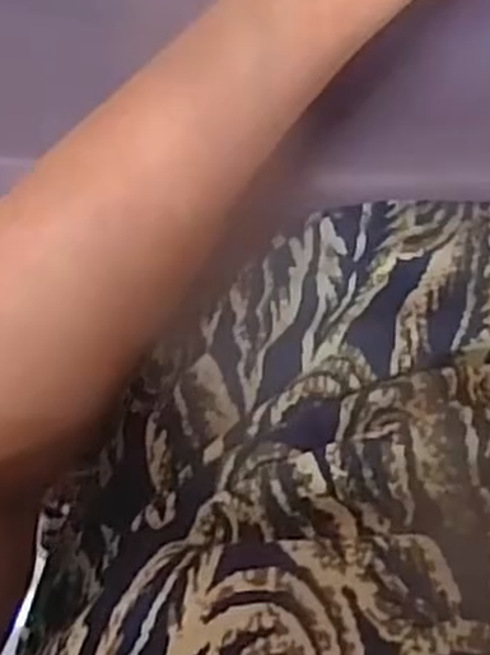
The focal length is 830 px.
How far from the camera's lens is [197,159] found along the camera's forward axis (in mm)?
240

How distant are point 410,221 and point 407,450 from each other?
9.9 cm

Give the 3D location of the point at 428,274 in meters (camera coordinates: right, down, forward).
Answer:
(0.063, -0.018, 0.280)

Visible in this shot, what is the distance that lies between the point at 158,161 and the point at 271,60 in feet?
0.143

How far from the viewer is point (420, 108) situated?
0.294m

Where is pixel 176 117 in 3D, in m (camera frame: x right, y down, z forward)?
(-0.020, -0.061, 0.238)

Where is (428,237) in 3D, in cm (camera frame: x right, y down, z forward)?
(6.5, -3.2, 28.8)

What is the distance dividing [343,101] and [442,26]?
0.047 meters

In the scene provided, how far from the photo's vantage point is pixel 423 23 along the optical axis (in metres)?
0.287

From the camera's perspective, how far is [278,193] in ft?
0.956

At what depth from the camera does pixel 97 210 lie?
242 millimetres

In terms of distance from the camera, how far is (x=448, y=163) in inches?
11.76

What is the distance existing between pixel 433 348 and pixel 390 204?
70 millimetres

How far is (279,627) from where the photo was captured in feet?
0.638

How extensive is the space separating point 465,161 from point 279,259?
3.10 inches

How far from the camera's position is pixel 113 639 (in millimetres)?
210

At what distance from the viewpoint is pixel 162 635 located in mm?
204
